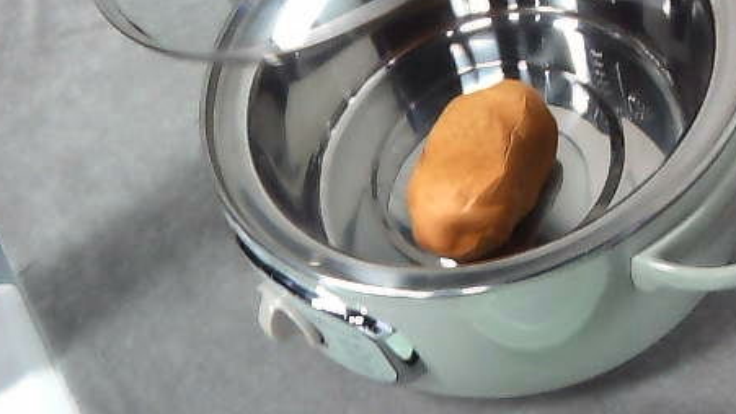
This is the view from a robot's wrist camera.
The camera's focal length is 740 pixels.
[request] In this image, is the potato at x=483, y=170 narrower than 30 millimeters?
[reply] No
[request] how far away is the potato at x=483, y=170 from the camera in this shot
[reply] Looks like 32.4 centimeters.
